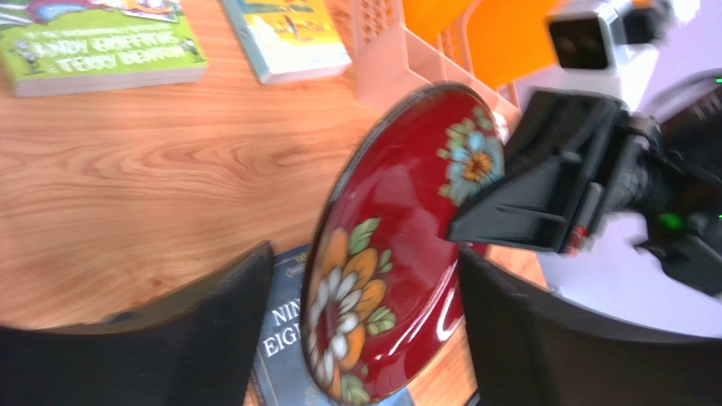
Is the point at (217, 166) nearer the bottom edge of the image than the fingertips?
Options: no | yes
no
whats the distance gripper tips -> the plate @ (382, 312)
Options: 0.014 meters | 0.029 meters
0.029 meters
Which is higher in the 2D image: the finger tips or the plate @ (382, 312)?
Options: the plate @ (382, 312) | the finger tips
the finger tips
